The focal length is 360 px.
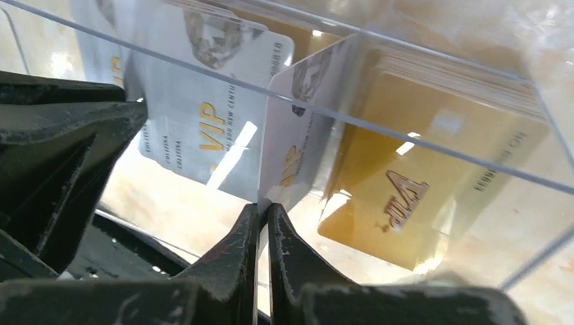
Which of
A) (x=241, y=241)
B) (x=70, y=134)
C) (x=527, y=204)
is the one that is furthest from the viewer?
(x=527, y=204)

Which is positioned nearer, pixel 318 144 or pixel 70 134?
pixel 70 134

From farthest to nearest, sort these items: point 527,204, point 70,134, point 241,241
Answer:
1. point 527,204
2. point 70,134
3. point 241,241

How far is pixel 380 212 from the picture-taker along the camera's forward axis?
0.148 meters

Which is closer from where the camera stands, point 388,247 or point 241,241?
point 241,241

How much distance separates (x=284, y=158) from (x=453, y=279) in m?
0.129

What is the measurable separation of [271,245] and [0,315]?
6.9 cm

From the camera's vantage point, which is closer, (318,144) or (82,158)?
(82,158)

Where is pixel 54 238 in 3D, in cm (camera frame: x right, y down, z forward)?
(-8.8, 2.9, 13.1)

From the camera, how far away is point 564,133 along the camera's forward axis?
0.134 metres

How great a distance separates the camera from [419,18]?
126mm

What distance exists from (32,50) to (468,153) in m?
0.233

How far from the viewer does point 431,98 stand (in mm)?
114

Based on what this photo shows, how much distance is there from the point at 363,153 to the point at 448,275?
4.37 inches

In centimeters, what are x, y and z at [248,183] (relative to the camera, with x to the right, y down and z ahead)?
(-1.9, 1.0, 17.1)

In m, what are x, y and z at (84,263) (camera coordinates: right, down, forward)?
(-0.204, 0.101, 0.348)

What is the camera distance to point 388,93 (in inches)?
4.62

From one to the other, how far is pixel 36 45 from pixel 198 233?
0.512ft

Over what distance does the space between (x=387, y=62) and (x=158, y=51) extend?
8.9cm

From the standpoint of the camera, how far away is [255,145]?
15.5 cm

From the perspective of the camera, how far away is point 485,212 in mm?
167

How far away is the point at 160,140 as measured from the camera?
0.172m

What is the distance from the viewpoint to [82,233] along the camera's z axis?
141 mm
